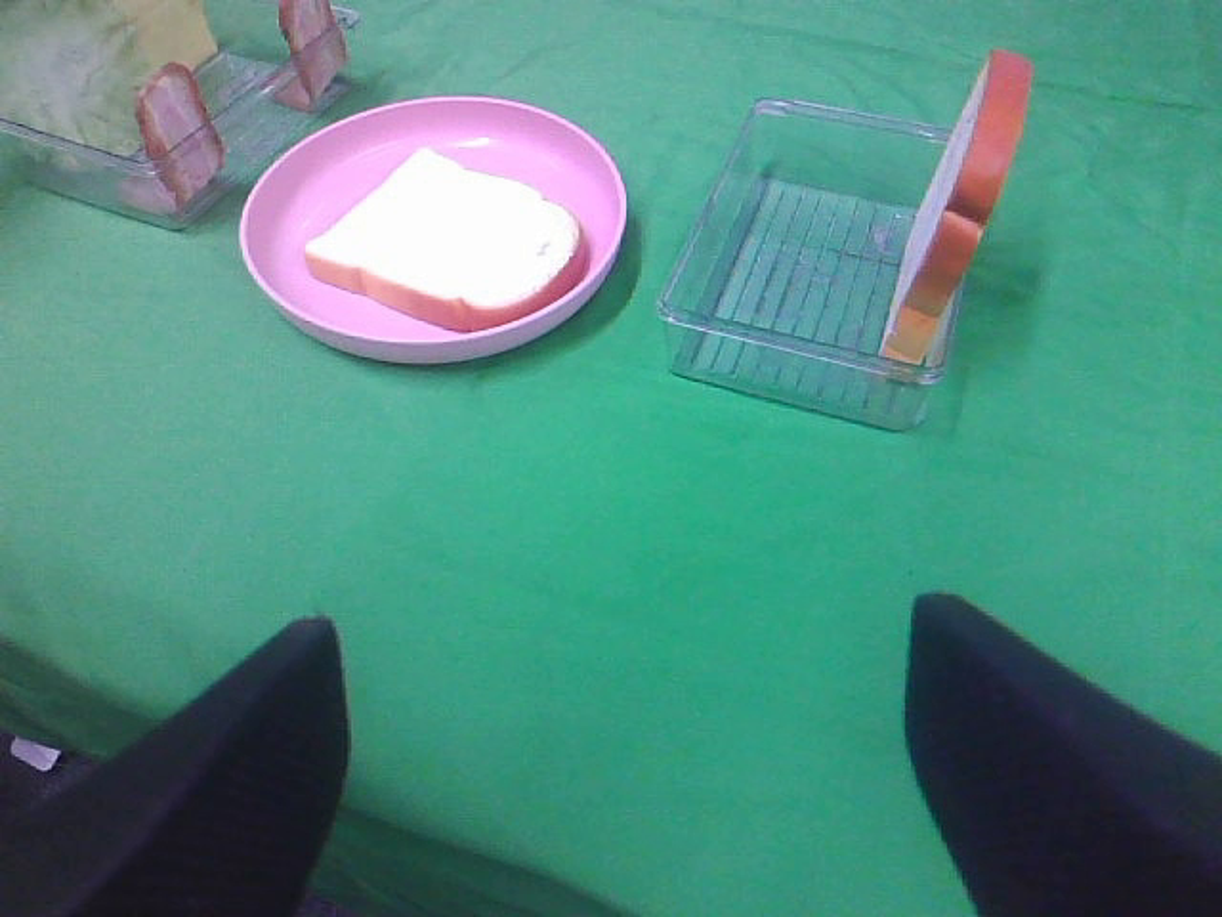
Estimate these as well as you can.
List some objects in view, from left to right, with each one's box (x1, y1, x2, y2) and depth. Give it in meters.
1. pink plate: [241, 97, 626, 363]; 0.550 m
2. bread slice: [306, 147, 586, 332]; 0.493 m
3. wire dish rack: [659, 99, 960, 430]; 0.517 m
4. bread slice: [882, 50, 1033, 363]; 0.391 m

